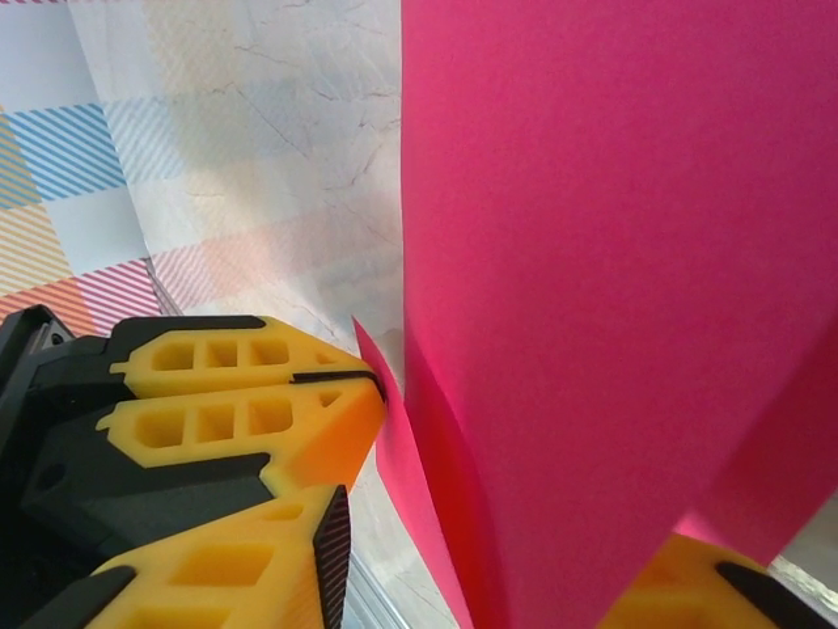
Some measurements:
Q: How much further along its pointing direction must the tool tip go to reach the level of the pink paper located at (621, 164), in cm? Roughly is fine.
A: 1 cm
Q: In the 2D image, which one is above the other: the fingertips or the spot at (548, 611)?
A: The fingertips
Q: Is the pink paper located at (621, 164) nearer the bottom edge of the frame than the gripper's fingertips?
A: No
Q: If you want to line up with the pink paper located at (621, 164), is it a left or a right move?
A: Right
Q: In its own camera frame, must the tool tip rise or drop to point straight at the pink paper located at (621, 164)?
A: Up
